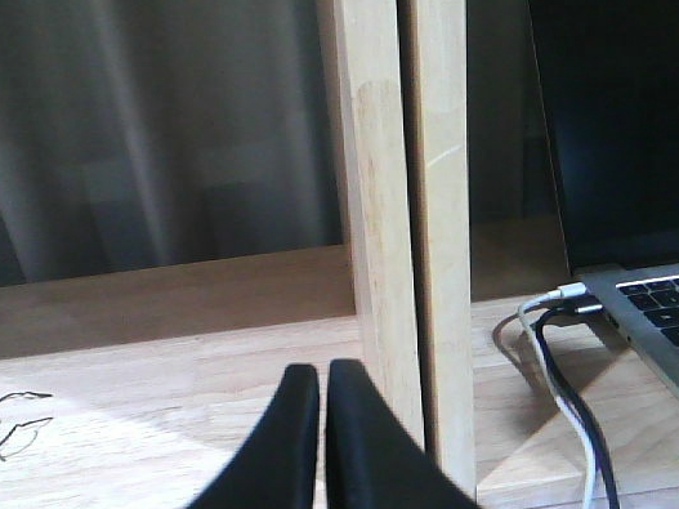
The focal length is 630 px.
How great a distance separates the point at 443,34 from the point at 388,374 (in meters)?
0.138

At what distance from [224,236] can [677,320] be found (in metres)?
0.406

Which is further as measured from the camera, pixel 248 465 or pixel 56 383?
pixel 56 383

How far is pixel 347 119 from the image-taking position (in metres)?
0.259

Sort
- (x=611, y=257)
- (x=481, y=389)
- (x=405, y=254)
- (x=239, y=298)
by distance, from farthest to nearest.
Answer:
(x=239, y=298)
(x=611, y=257)
(x=481, y=389)
(x=405, y=254)

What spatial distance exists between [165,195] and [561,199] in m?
0.367

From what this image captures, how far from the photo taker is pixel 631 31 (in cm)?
46.7

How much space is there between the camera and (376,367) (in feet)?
0.956

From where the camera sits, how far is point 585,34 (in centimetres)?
46.7

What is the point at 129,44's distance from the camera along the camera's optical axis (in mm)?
564

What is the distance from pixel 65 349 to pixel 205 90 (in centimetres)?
26.5

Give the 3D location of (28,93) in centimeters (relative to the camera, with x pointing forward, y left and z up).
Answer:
(57.1, 27.9, 14.5)

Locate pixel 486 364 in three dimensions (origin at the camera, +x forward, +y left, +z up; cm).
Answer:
(40.3, -9.2, -6.8)

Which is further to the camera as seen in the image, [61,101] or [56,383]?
[61,101]

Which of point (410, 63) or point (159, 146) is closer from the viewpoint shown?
point (410, 63)

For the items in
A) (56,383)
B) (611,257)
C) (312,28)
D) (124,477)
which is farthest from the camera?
(312,28)

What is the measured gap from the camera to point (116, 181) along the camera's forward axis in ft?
2.015

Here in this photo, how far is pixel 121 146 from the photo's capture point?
0.603 metres

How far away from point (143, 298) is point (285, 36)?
10.37 inches

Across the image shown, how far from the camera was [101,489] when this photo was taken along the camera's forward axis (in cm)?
33.5

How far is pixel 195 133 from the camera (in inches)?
23.75

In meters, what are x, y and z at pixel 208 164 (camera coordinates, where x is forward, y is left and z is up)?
(0.616, 0.128, 0.088)

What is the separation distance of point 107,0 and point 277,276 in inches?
11.02
